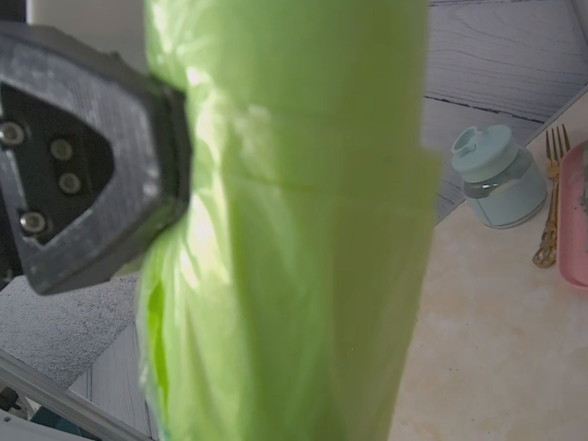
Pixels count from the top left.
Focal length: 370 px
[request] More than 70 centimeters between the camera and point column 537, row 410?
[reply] no
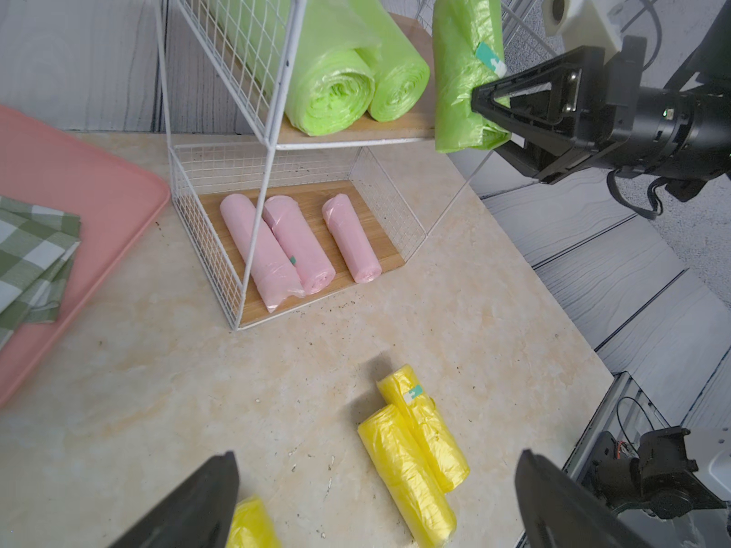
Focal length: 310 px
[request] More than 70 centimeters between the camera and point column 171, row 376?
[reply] no
